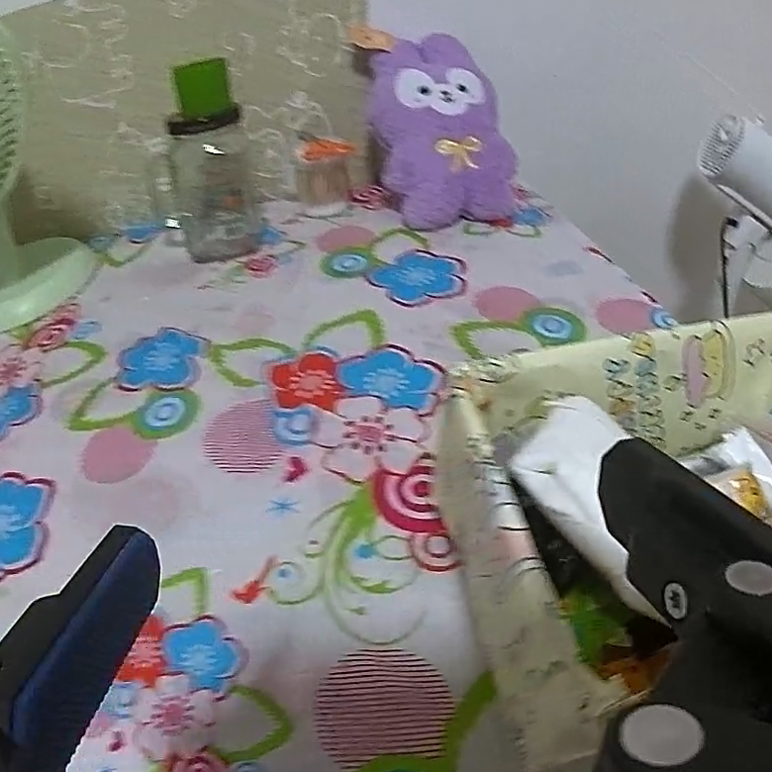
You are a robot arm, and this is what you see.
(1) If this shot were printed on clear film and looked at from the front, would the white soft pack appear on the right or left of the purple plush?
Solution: Right.
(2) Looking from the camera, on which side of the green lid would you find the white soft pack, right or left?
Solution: Right.
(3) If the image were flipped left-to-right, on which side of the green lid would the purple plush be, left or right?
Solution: Left.
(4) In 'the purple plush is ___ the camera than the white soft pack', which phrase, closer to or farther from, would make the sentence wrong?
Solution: Closer to.
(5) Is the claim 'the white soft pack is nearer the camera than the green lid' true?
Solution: Yes.
